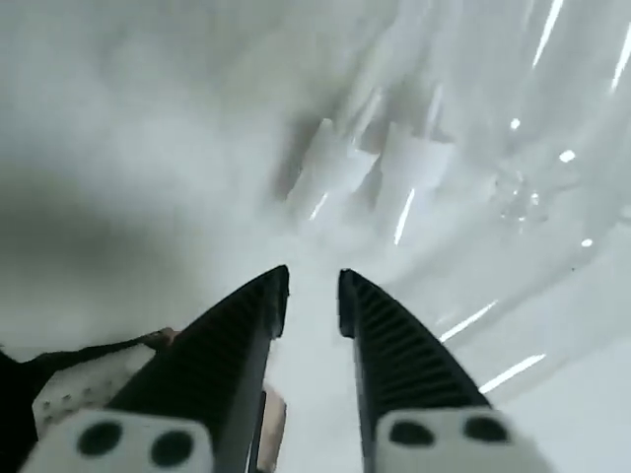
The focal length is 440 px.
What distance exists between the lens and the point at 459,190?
18.0 centimetres

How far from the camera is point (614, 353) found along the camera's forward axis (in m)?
0.208

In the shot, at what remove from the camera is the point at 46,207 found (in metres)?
0.181

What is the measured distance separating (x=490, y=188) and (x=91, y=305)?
179 mm

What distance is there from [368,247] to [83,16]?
136 mm

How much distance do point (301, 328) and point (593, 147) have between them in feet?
0.466

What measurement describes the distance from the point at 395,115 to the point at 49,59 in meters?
0.128

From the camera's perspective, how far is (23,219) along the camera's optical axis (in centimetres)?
18.2

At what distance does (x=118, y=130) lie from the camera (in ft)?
0.558

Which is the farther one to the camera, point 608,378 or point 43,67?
point 608,378

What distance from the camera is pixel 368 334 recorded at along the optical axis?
108 millimetres

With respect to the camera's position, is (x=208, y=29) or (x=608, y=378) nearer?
(x=208, y=29)

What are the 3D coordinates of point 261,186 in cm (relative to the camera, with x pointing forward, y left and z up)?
(17.9, 2.5, 2.0)

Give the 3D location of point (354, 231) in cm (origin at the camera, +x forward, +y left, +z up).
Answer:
(18.6, -1.3, 0.2)

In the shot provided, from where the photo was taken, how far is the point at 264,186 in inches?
7.03

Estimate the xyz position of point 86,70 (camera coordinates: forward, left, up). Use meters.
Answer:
(0.162, 0.087, 0.061)

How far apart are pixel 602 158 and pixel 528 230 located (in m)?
0.038

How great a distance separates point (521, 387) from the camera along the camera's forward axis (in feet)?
0.706

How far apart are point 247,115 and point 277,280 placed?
0.234ft

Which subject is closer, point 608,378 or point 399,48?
point 399,48

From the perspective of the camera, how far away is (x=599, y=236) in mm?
187
